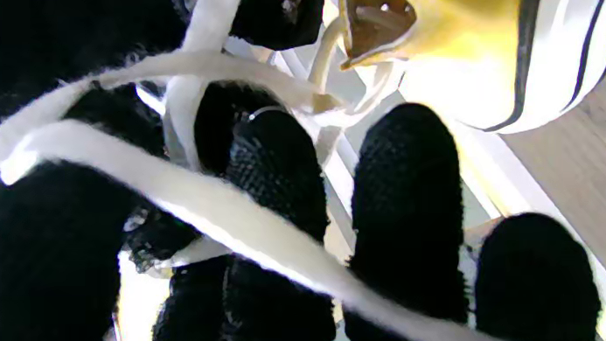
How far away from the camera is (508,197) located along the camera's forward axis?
485 mm

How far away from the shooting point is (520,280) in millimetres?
81

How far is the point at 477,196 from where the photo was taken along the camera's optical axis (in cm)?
50.4

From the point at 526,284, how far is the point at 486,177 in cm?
44.8

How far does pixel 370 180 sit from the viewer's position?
91mm

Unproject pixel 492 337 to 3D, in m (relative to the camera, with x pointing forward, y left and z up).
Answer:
(0.081, -0.032, -0.028)

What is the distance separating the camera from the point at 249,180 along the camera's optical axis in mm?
92

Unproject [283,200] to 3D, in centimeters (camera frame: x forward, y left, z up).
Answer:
(9.0, 0.4, -0.6)

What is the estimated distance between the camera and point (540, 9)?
0.098 meters

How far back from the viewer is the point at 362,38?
12.6 cm

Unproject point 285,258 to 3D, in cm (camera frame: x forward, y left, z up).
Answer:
(8.4, 0.3, -1.5)

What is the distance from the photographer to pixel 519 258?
82mm

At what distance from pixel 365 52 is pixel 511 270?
0.069 meters

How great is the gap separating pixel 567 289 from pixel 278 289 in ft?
0.165

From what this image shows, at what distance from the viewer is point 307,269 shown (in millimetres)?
85
